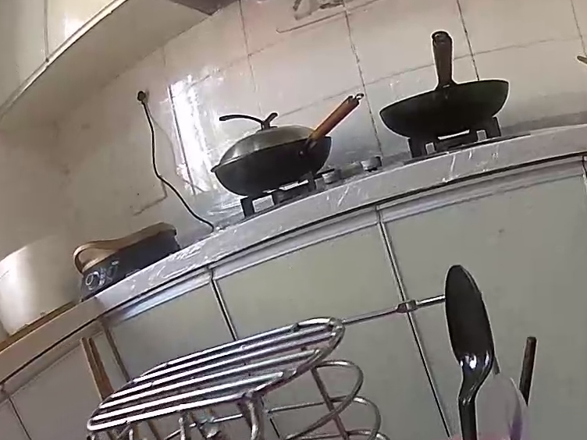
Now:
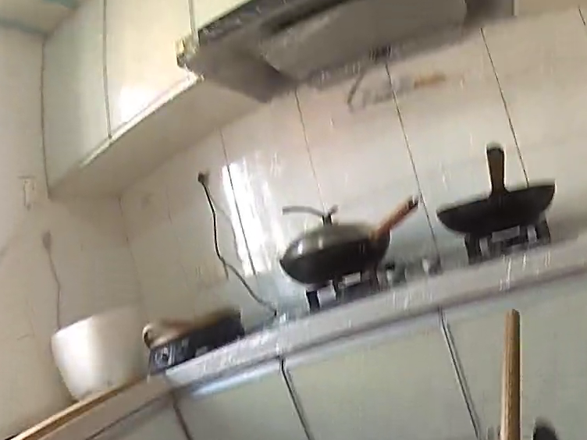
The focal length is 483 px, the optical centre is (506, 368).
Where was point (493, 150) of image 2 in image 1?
[440, 37]
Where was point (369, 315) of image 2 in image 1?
[303, 218]
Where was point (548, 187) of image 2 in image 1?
[500, 84]
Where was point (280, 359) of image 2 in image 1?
[210, 270]
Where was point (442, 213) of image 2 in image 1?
[385, 111]
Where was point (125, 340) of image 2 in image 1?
[58, 269]
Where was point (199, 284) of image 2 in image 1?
[136, 205]
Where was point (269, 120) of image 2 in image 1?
[211, 32]
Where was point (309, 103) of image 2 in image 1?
[253, 12]
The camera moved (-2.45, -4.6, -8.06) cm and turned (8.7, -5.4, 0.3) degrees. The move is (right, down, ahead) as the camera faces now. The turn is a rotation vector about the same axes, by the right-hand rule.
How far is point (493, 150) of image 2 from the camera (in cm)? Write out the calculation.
In image 1: (440, 37)
Lens distortion: too large to triangulate
Depth ≈ 85.4 cm
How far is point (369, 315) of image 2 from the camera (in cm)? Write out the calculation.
In image 1: (303, 218)
Lens distortion: too large to triangulate
Depth ≈ 98.0 cm
